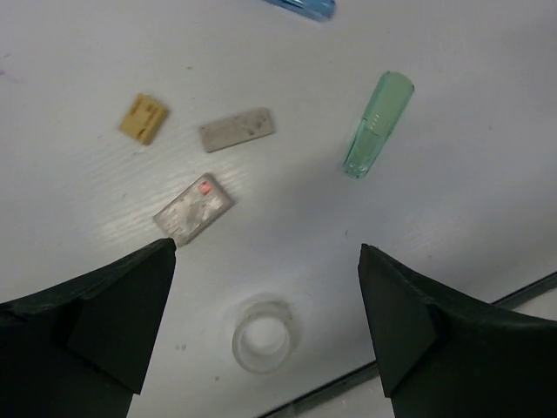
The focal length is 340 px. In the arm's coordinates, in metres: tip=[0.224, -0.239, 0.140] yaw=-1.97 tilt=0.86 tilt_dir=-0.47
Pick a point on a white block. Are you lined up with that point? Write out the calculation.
White block: pixel (193, 209)
Spot straight below the gripper: (259, 228)
Error right in the image: about -0.049 m
Error up in the image: about 0.016 m
Image right, in the arm's axes = (cos(yaw), sin(yaw)) = (cos(-1.97), sin(-1.97)) = (-0.389, -0.921)
Image up, in the arm's axes = (-sin(yaw), cos(yaw)) = (0.921, -0.389)
Move = error right * image right + error up * image up = -0.049 * (-0.389, -0.921) + 0.016 * (0.921, -0.389) = (0.034, 0.039) m
New position = tip + move = (0.224, -0.239) + (0.034, 0.039) = (0.258, -0.200) m
Length of the move = sqrt(0.034^2 + 0.039^2) = 0.052 m
Lined up (within 0.02 m)? 0.052 >= 0.02, so no
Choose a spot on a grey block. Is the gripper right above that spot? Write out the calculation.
Grey block: pixel (236, 128)
Spot straight below the gripper: (259, 228)
Error right in the image: about -0.018 m
Error up in the image: about 0.076 m
Image right, in the arm's axes = (cos(yaw), sin(yaw)) = (cos(-1.97), sin(-1.97)) = (-0.389, -0.921)
Image up, in the arm's axes = (-sin(yaw), cos(yaw)) = (0.921, -0.389)
Move = error right * image right + error up * image up = -0.018 * (-0.389, -0.921) + 0.076 * (0.921, -0.389) = (0.077, -0.013) m
New position = tip + move = (0.224, -0.239) + (0.077, -0.013) = (0.301, -0.252) m
Length of the move = sqrt(0.077^2 + (-0.013)^2) = 0.078 m
Lined up (within 0.02 m)? 0.078 >= 0.02, so no
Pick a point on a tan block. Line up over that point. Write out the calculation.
Tan block: pixel (144, 117)
Spot straight below the gripper: (259, 228)
Error right in the image: about -0.086 m
Error up in the image: about 0.083 m
Image right, in the arm's axes = (cos(yaw), sin(yaw)) = (cos(-1.97), sin(-1.97)) = (-0.389, -0.921)
Image up, in the arm's axes = (-sin(yaw), cos(yaw)) = (0.921, -0.389)
Move = error right * image right + error up * image up = -0.086 * (-0.389, -0.921) + 0.083 * (0.921, -0.389) = (0.110, 0.047) m
New position = tip + move = (0.224, -0.239) + (0.110, 0.047) = (0.334, -0.192) m
Length of the move = sqrt(0.110^2 + 0.047^2) = 0.120 m
Lined up to begin with (within 0.02 m)? 0.120 >= 0.02, so no
